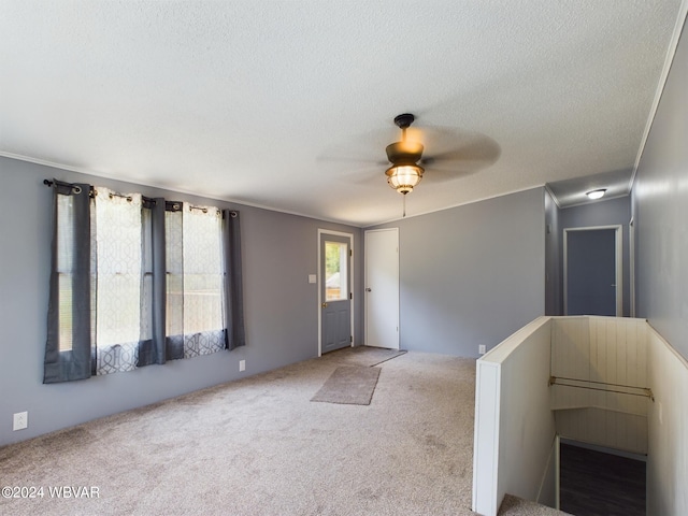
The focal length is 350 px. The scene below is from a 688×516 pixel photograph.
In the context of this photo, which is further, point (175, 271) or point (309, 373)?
point (309, 373)

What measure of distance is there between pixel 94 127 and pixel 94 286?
1421 mm

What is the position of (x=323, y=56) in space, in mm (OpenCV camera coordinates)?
(-106, -1015, 1737)

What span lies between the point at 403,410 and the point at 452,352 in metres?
2.39

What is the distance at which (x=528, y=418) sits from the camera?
267cm

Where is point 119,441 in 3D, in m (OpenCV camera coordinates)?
(-1.76, 1.44, 2.71)

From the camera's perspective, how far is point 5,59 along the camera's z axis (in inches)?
63.3

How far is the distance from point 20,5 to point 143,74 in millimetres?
501

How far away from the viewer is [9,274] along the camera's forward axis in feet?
8.61

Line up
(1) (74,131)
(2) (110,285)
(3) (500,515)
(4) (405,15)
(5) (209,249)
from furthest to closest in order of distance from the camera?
1. (5) (209,249)
2. (2) (110,285)
3. (1) (74,131)
4. (3) (500,515)
5. (4) (405,15)

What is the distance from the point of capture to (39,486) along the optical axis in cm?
216

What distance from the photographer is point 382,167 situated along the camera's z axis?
343 centimetres

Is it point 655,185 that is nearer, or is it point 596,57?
point 596,57

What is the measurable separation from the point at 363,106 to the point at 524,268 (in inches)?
147

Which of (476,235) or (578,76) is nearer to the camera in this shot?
(578,76)

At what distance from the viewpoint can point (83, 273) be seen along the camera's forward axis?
9.55ft

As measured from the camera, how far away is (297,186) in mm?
3922

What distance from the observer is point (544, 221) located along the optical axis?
4691mm

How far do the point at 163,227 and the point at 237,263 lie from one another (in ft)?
3.22

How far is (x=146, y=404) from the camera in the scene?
343cm

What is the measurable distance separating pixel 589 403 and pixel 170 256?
4.77m

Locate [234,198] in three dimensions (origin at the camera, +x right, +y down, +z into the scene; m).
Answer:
(-1.35, -0.74, 4.26)

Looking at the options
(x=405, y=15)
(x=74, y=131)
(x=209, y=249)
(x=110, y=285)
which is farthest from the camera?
(x=209, y=249)
